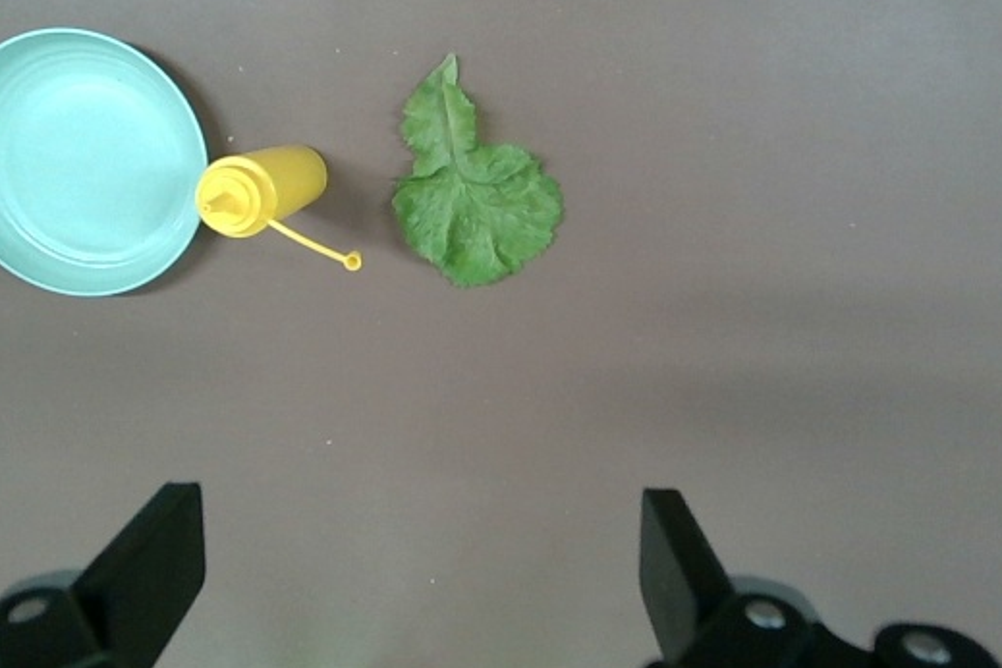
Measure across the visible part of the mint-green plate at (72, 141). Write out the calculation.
True size ≈ 19.7 cm
Opposite edges: (74, 29), (74, 294)
Apparent size = 294 − 29 = 265 px
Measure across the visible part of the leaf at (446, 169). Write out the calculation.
True size ≈ 14.3 cm
Opposite edges: (404, 117), (523, 264)
Apparent size = √((523 − 404)² + (264 − 117)²) = 189 px
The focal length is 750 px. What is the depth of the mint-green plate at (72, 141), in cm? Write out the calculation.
Distance from the camera = focal length × true size ÷ apparent size = 750 × 19.7 ÷ 265 = 55.8 cm
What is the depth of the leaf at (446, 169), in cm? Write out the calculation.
Distance from the camera = focal length × true size ÷ apparent size = 750 × 14.3 ÷ 189 = 56.7 cm
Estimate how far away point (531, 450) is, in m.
0.610
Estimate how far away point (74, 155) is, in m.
0.568
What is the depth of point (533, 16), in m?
0.546
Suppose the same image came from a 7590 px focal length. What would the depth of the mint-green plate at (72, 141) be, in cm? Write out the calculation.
Distance from the camera = focal length × true size ÷ apparent size = 7590 × 19.7 ÷ 265 = 564.2 cm
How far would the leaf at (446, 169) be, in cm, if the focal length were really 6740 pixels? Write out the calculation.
Distance from the camera = focal length × true size ÷ apparent size = 6740 × 14.3 ÷ 189 = 510.0 cm
